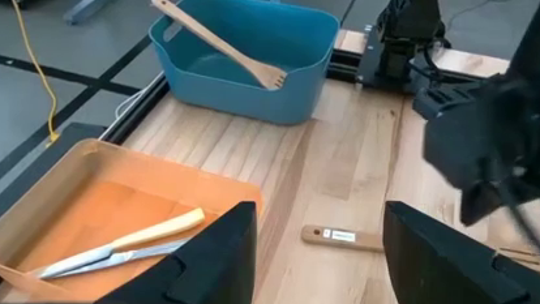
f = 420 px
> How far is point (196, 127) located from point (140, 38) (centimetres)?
205.1 centimetres
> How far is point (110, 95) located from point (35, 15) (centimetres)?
106.2 centimetres
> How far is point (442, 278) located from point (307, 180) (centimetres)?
51.5 centimetres
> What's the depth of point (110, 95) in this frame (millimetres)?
2102 millimetres
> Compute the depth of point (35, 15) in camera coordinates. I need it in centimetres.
267.1 centimetres
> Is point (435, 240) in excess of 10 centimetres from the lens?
no
